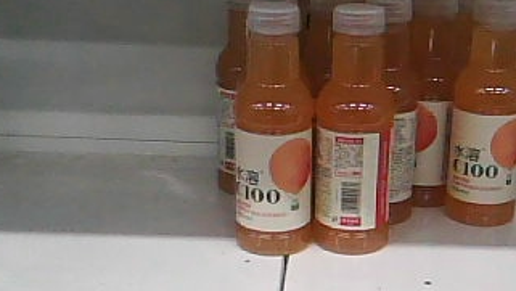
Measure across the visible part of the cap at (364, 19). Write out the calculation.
True size ≈ 3.7 cm
Endpoints: (333, 19), (383, 19)
Apparent size = 383 − 333 = 50 px
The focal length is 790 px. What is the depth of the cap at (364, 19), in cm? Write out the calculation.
Depth = focal length × true size / apparent size = 790 × 3.7 / 50 = 58.5 cm
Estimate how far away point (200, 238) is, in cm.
67.0
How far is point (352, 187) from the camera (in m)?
0.627
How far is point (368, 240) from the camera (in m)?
0.649
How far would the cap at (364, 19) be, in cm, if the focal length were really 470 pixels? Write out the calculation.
Depth = focal length × true size / apparent size = 470 × 3.7 / 50 = 34.8 cm
